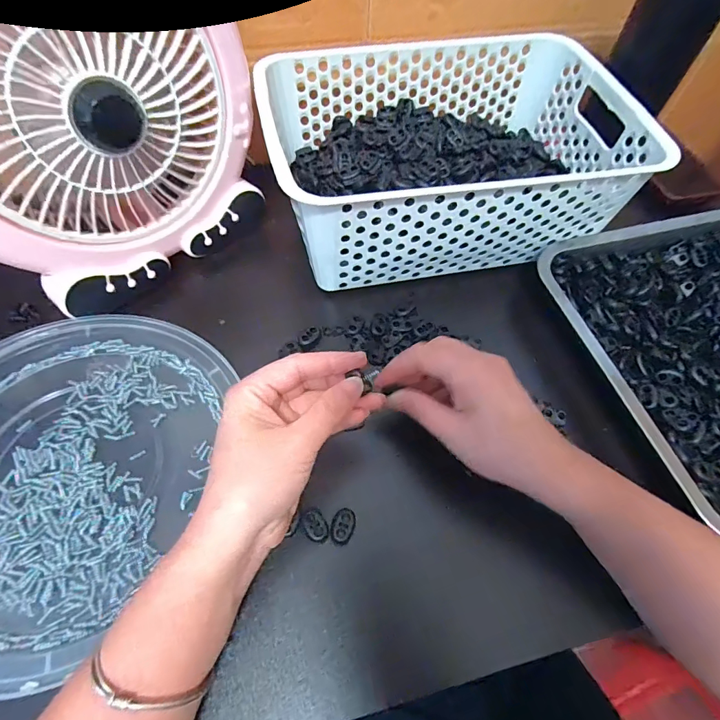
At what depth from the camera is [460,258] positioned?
1.212 feet

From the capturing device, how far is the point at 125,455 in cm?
29.0

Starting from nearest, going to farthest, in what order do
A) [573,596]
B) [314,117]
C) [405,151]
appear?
[573,596]
[405,151]
[314,117]

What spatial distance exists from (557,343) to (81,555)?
1.296 ft

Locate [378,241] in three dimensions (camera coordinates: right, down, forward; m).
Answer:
(0.015, -0.093, 0.326)

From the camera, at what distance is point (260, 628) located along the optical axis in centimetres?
27.1

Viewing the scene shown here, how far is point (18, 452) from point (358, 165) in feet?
1.163

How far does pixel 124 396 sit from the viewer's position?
0.313 meters

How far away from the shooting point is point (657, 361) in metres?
0.338

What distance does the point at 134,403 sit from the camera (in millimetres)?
311

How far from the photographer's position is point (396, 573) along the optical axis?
12.79 inches

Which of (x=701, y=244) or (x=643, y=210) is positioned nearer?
(x=701, y=244)

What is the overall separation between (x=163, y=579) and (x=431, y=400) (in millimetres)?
175

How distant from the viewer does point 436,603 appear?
1.045ft

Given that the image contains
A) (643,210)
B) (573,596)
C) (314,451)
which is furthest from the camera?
(643,210)

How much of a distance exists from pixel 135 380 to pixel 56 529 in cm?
11.0

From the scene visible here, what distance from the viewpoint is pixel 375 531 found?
333mm

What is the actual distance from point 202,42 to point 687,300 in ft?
1.504

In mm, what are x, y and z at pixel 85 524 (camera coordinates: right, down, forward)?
(-177, 106, 265)

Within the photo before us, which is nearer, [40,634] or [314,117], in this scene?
[40,634]

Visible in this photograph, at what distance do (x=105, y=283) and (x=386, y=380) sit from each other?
9.71 inches

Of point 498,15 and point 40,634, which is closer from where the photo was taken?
point 40,634

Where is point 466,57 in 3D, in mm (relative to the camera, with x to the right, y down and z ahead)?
(110, -314, 427)
